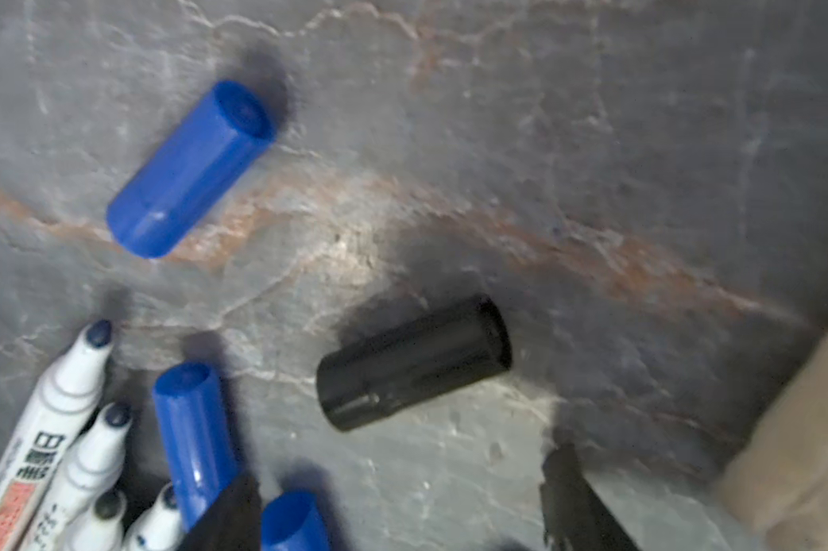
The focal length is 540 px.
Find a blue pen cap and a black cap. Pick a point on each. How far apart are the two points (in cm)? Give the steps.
Blue pen cap: at (224, 132), depth ≈ 8.5 cm
Black cap: at (441, 351), depth ≈ 8.9 cm
Difference in the image plane ≈ 4.9 cm
Depth difference = 8.9 - 8.5 = 0.4 cm
Distance = sqrt(difference in the image plane^2 + depth difference^2) = sqrt(4.9^2 + 0.4^2) = 4.9 cm
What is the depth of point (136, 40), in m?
0.10
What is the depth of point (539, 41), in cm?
8.0
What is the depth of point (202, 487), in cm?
11.5
